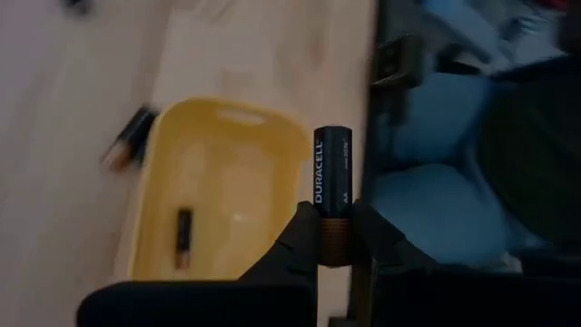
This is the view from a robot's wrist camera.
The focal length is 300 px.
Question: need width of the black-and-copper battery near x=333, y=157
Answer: Approximately 0.5 inches

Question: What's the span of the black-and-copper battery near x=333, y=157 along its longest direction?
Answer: Approximately 1.9 inches

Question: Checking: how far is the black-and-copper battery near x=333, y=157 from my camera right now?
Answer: Approximately 4.0 inches

